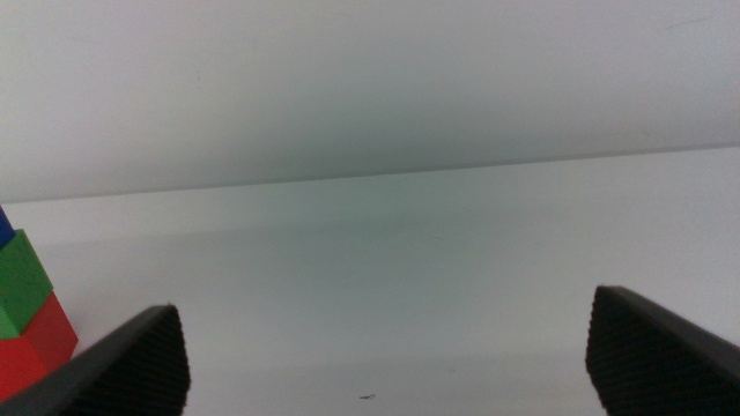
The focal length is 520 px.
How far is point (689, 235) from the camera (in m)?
0.45
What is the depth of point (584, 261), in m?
0.43
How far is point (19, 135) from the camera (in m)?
0.65
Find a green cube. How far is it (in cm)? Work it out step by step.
Location: (27, 288)
Opposite edges: (26, 237), (26, 326)
Apparent size = 326 - 237 = 89 px
Actual size: about 5.9 cm
Depth = focal length * actual size / apparent size = 520 * 5.9 / 89 = 34.5 cm
